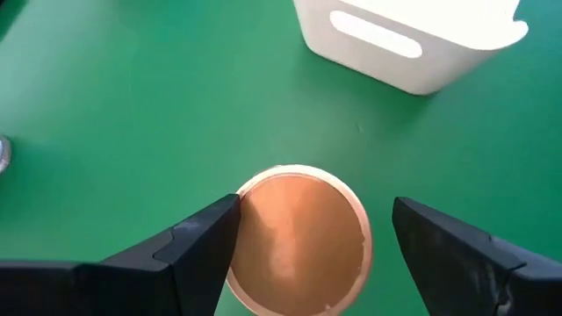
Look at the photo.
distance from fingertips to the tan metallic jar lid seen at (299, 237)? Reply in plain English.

Measured at the fingertips, my distance to the tan metallic jar lid seen at (299, 237) is 11 millimetres.

